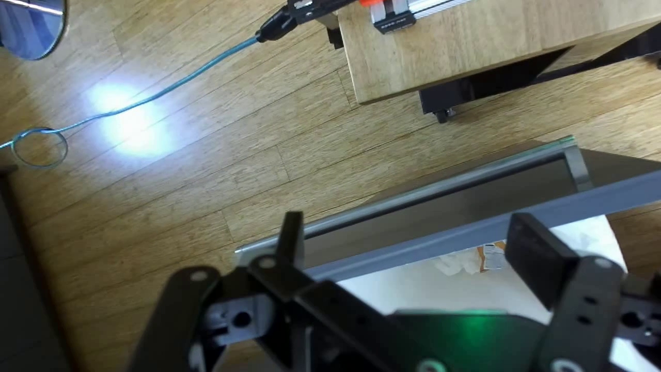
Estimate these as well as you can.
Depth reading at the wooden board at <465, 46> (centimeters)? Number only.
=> 38.9
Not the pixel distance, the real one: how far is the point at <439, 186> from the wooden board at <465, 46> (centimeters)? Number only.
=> 16.1
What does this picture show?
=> A robot's black gripper is above an open grey drawer with something white inside, next to a wooden tabletop and a blue cable over a wood plank floor.
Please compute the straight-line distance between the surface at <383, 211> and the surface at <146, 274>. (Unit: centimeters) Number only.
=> 162.9
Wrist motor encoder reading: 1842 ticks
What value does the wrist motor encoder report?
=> 1842 ticks
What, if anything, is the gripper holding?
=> Nothing
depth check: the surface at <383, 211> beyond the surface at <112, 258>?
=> No
